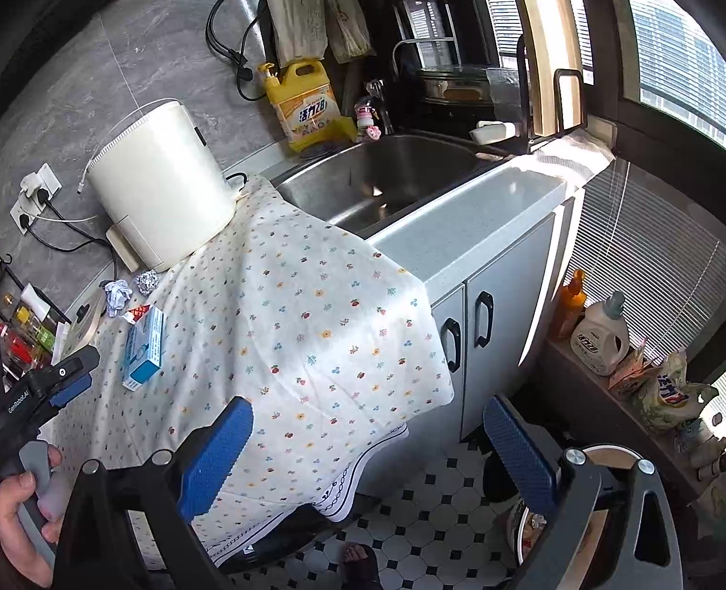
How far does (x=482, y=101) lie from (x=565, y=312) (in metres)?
0.530

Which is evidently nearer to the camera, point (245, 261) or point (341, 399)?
point (341, 399)

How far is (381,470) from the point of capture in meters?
0.550

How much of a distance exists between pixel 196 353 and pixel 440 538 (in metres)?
0.929

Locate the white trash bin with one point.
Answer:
(520, 525)

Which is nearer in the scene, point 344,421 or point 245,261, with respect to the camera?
point 344,421

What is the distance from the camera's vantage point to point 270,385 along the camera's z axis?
0.720ft

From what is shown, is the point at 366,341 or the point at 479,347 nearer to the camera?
the point at 366,341

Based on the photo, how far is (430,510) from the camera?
0.749 m

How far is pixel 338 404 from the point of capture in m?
0.251

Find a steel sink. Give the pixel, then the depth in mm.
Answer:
[391,177], 603 mm

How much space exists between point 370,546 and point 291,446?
2.771ft

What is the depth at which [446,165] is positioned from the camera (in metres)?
0.482

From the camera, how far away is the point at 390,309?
242mm

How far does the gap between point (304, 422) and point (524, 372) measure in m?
0.766

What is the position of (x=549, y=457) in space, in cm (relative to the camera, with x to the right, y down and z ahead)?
(5.4, 4.6, 6.2)

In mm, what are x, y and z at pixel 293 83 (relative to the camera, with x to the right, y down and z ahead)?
(-148, -455, 496)

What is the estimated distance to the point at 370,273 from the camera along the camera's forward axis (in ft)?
0.867

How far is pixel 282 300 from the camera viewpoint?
0.899ft
